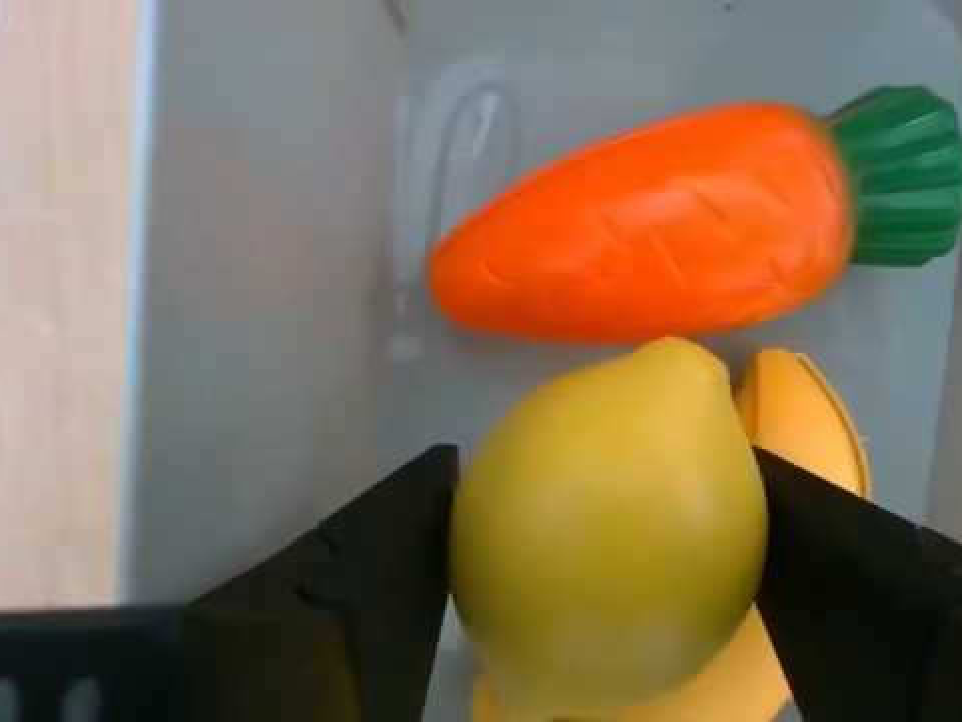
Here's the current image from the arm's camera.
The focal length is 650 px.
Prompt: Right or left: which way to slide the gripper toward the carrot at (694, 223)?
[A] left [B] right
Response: [B]

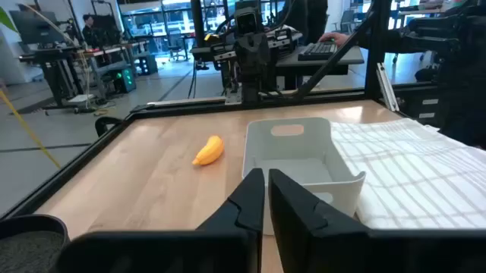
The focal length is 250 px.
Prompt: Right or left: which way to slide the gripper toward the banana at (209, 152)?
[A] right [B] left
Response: [B]

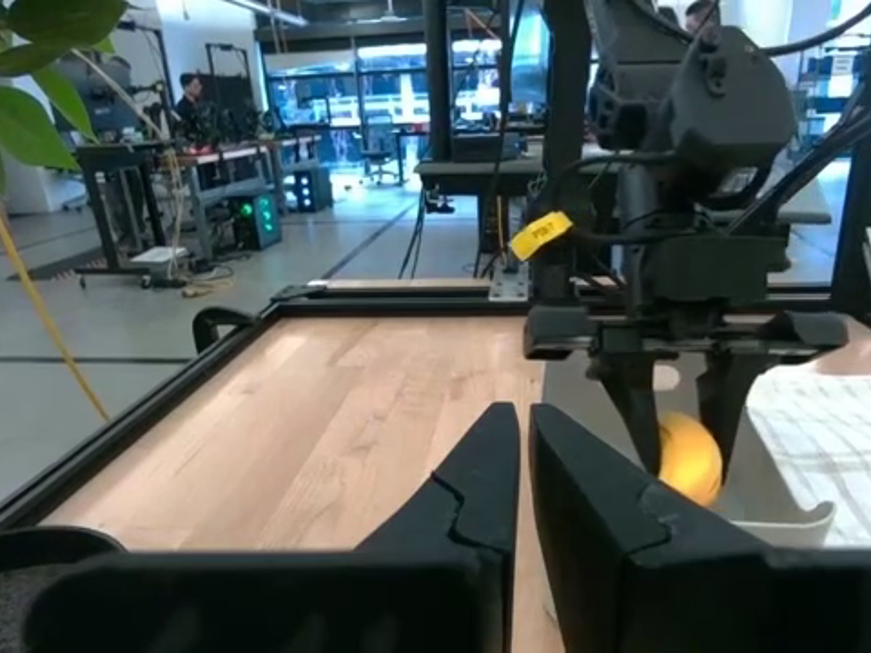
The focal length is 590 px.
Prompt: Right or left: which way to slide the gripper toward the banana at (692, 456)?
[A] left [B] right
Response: [B]

